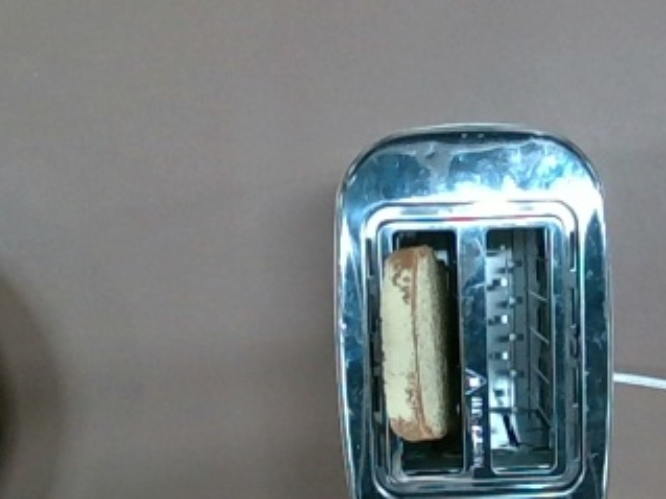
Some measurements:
[INFO] the spot at pixel [500, 151] range from camera: 43.7 cm
[INFO] the spot at pixel [55, 291] to the spot at pixel [293, 34] straight line: 27.1 cm
[INFO] pixel of the toaster: [470, 186]
[INFO] toast position in the image: [418, 349]
